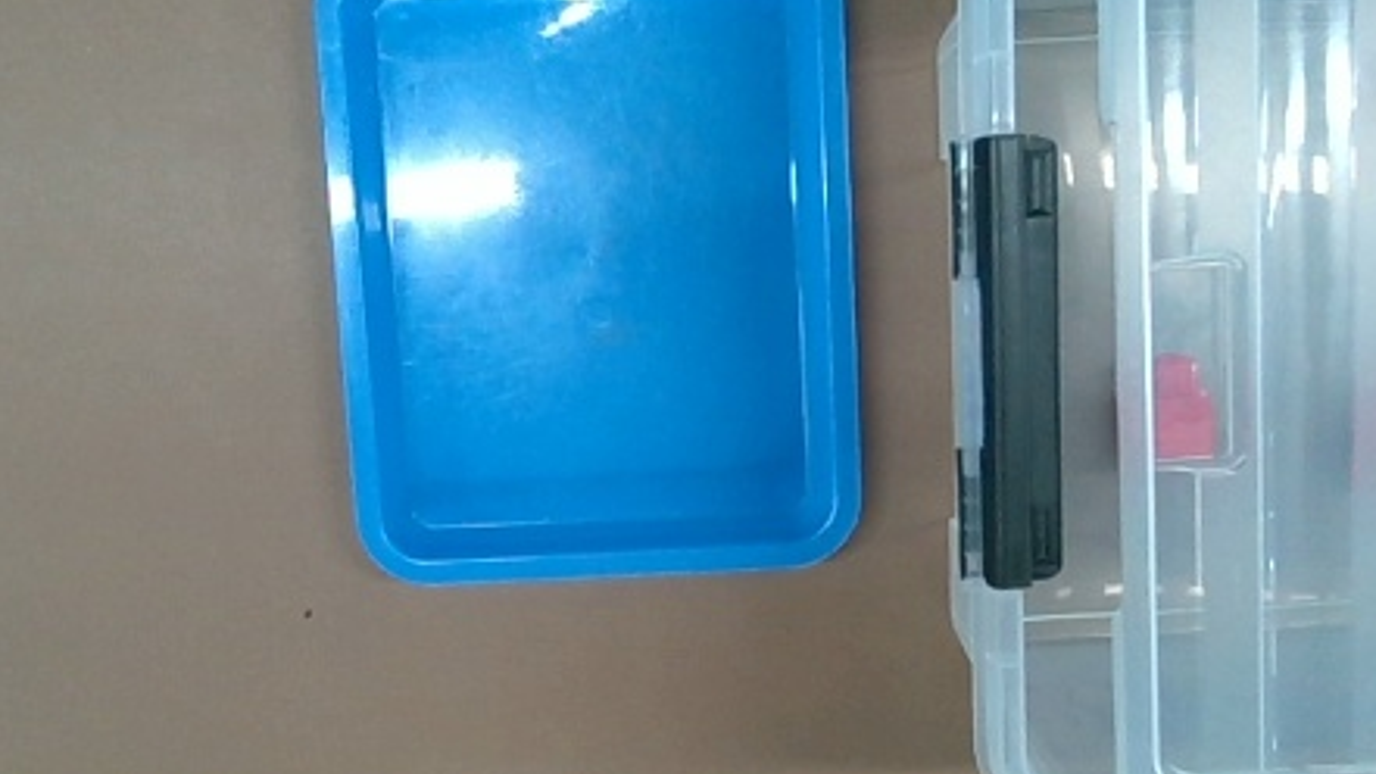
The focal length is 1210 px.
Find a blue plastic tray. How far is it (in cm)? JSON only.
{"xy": [588, 117], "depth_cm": 63.2}
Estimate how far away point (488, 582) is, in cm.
64.0
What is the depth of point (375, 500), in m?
0.64
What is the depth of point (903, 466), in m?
0.65
